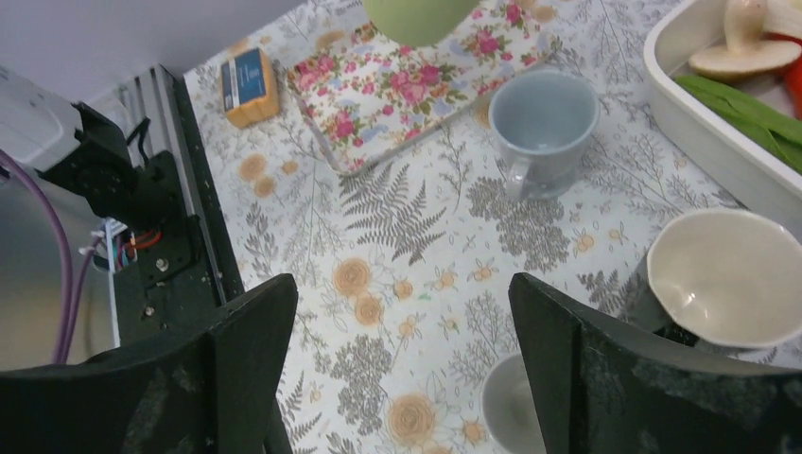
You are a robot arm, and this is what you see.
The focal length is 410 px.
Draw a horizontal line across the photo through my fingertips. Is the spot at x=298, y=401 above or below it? In the photo, the spot at x=298, y=401 is below the fingertips.
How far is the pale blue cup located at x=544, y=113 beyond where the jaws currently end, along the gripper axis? 0.236 m or so.
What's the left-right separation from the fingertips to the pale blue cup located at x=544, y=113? Looks like 0.126 m to the right.
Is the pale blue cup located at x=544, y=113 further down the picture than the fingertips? No.
